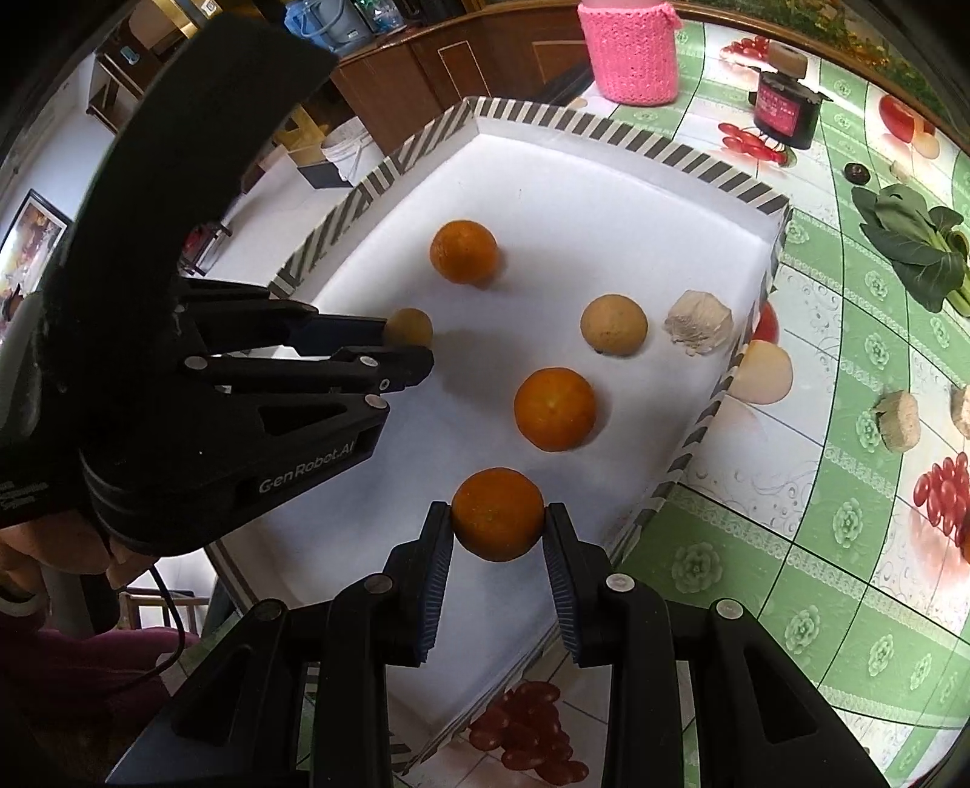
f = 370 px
estimated width of the orange at column 496, row 507: 3 cm
which nearer the orange at column 496, row 507 or the tray: the orange
